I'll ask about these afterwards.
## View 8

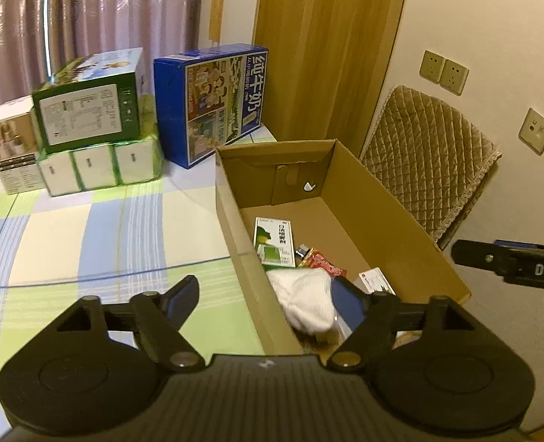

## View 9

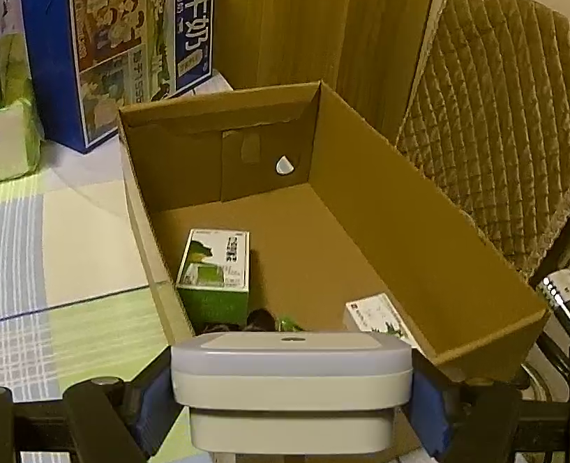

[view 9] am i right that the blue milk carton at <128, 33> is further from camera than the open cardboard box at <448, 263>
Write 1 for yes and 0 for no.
1
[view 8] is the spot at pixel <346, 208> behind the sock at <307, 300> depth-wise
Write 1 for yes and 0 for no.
1
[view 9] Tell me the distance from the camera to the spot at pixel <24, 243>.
Approximately 48.7 cm.
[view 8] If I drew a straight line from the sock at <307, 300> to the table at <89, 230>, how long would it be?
My estimate is 38.2 cm.
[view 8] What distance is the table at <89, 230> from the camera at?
Maybe 40.0 cm.
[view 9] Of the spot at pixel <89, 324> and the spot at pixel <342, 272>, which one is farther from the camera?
It's the spot at pixel <342, 272>.
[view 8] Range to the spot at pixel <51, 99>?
31.9 cm.
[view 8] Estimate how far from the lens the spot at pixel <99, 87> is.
Around 35.0 cm.
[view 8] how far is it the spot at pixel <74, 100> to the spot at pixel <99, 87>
That's roughly 5.3 cm.
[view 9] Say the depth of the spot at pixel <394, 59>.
Roughly 101.7 cm from the viewpoint.
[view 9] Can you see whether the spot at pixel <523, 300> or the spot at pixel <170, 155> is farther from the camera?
The spot at pixel <170, 155> is the farther one.
